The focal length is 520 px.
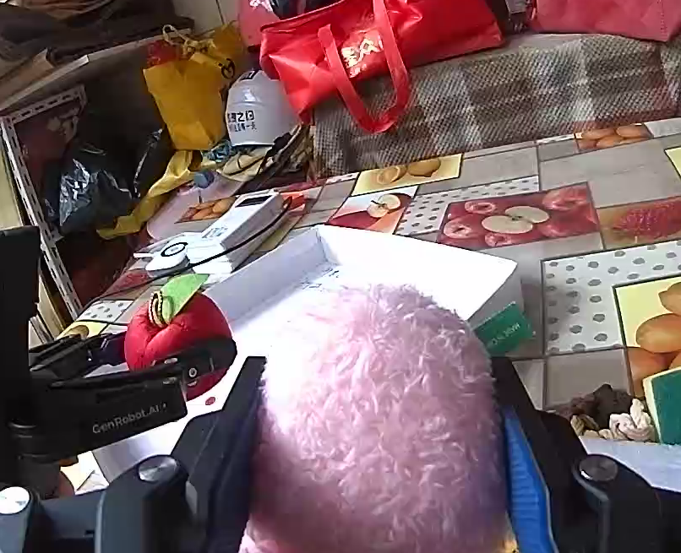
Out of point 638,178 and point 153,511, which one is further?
point 638,178

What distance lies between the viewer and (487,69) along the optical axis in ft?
2.467

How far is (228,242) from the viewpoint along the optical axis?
2.037ft

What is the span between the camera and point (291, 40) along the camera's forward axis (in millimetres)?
860

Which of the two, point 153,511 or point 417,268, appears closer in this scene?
point 153,511

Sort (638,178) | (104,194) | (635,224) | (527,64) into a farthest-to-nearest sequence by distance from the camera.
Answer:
1. (104,194)
2. (527,64)
3. (638,178)
4. (635,224)

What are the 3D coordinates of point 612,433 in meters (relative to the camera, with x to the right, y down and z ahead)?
(0.141, 0.086, 0.239)

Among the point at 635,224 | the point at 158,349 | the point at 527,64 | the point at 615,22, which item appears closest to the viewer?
the point at 158,349

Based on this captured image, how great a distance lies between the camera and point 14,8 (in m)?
0.781

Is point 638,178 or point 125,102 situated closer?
point 638,178

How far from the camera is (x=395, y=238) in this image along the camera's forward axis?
460 mm

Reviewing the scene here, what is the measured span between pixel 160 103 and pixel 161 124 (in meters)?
0.087

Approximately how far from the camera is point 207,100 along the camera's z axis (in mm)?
1071

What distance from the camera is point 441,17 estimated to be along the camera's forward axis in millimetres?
732

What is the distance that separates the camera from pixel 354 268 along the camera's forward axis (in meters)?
0.517

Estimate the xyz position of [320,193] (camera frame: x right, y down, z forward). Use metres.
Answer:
(-0.030, -0.124, 0.776)

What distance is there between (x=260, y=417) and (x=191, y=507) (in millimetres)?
28

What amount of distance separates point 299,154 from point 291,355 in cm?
95.1

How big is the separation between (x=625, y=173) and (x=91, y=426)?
551 millimetres

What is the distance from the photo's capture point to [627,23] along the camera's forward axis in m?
0.598

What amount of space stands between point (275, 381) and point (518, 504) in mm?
52

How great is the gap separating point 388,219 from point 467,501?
1.763 feet

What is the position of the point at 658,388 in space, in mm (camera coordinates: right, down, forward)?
(156, 59, 220)
